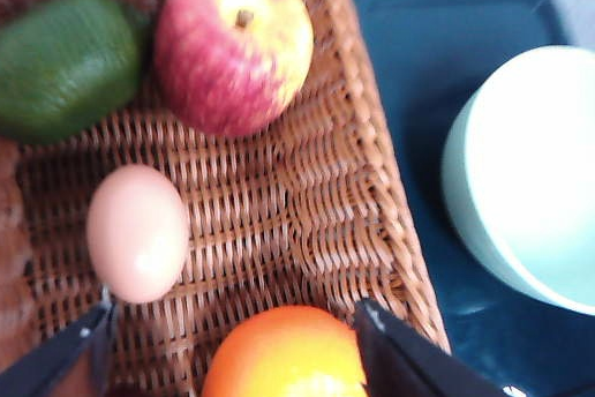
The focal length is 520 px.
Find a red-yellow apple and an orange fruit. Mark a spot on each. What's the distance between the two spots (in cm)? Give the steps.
Red-yellow apple: pixel (234, 49), depth ~ 20.9 cm
Orange fruit: pixel (290, 389), depth ~ 19.8 cm
Difference across the image ~ 13.3 cm
Depth difference = 20.9 - 19.8 = 1.1 cm
Straight-line distance = sqrt(difference across the image**2 + depth difference**2) = sqrt(13.3**2 + 1.1**2) = 13.3 cm
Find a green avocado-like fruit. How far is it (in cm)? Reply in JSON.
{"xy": [59, 65], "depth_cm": 20.7}
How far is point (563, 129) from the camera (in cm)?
31.7
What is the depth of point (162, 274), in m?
0.217
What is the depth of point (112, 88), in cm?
22.4
